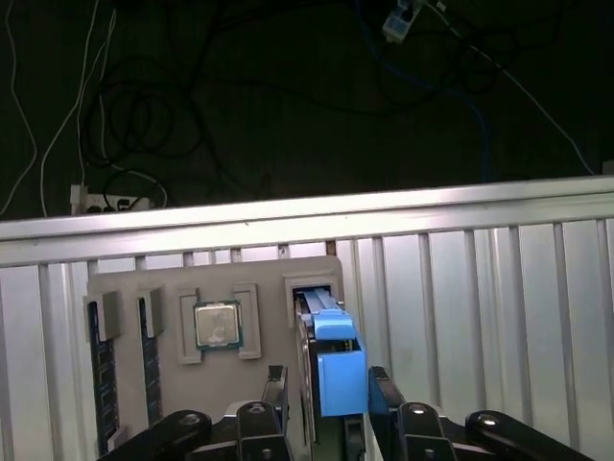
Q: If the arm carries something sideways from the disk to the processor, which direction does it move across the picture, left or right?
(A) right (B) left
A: B
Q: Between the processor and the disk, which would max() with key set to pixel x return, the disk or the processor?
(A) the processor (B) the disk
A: B
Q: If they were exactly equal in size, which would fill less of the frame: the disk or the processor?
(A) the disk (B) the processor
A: B
